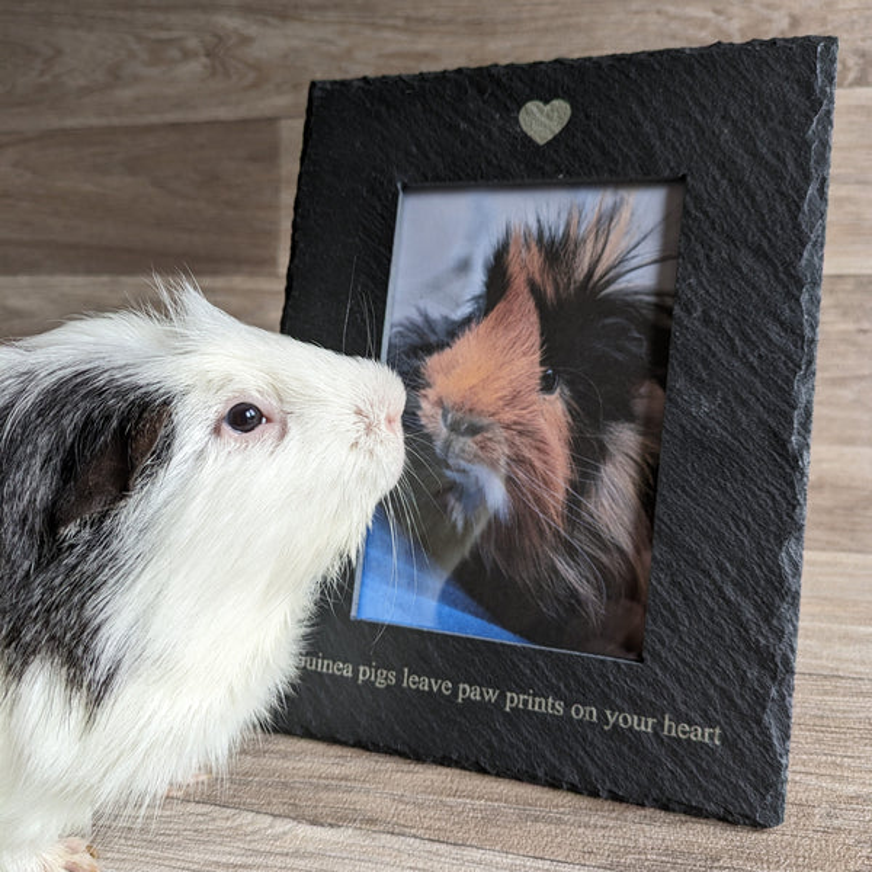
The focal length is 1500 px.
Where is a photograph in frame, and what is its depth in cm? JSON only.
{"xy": [699, 356], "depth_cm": 43.9}
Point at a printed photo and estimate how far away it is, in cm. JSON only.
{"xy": [528, 414], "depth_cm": 46.0}
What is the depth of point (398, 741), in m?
0.459
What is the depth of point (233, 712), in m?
0.415
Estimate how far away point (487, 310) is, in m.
0.466
